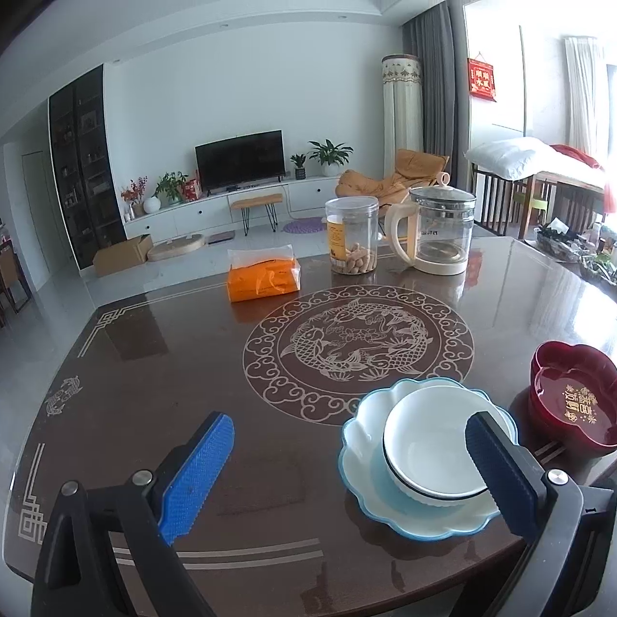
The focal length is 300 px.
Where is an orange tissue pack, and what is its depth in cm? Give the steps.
Location: (270, 270)
Endpoints: (261, 249), (265, 296)
Size in the image = √((265 − 261)² + (296 − 249)²) = 47 px
Real size ≈ 9.3 cm
Depth = focal length × real size / size in the image = 300 × 9.3 / 47 = 59.4 cm
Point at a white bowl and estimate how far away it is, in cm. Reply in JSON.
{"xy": [430, 464], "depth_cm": 23.7}
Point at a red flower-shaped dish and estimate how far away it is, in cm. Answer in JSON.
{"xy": [580, 399], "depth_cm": 30.2}
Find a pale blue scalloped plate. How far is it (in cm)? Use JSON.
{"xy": [363, 468], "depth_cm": 26.1}
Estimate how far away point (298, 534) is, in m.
0.23
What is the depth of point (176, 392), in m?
0.38
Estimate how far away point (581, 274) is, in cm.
77.3
